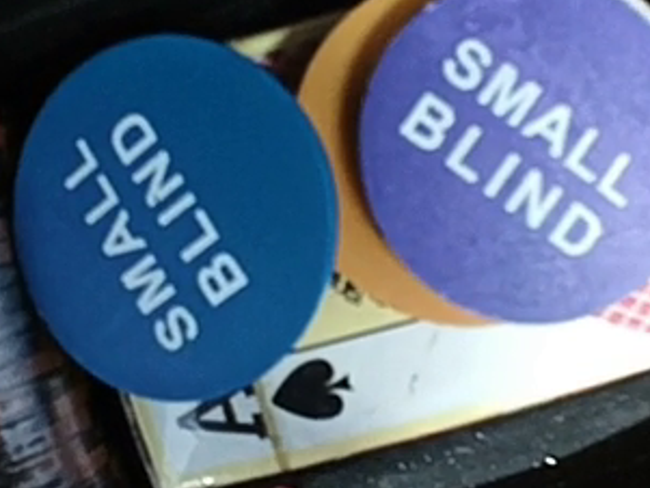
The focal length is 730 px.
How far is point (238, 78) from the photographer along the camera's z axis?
0.089 metres

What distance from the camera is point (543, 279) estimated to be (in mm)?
91

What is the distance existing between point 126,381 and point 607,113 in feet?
0.244

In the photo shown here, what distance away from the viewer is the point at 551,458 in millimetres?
126

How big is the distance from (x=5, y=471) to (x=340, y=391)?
0.051 metres

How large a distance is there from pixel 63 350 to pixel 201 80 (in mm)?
47

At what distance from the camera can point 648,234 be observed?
8.9 cm

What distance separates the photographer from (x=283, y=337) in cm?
9.2

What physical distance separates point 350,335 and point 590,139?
0.144 feet

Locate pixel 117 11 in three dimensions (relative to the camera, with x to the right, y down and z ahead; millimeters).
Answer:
(-29, -32, 95)

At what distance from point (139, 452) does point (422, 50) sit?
0.251 feet

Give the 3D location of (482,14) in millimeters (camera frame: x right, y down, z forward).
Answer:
(20, -30, 89)

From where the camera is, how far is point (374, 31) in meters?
0.094

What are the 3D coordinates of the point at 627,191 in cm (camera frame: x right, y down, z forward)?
(3.9, -0.7, 8.9)

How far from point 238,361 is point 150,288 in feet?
0.050

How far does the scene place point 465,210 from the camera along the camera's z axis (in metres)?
0.091

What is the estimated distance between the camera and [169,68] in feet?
0.298

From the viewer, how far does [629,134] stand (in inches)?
3.48
